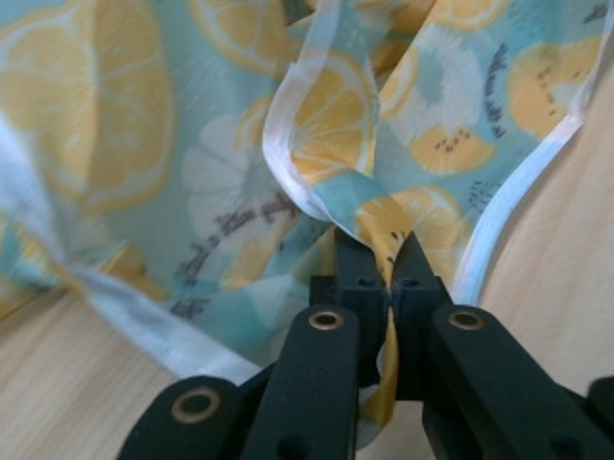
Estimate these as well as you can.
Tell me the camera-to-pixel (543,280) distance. about 13.3 cm
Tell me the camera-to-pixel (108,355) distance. about 14.1 cm
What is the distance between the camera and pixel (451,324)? about 6.9 cm
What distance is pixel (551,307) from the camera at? about 12.9 cm
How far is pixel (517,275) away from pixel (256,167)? about 9.2 cm
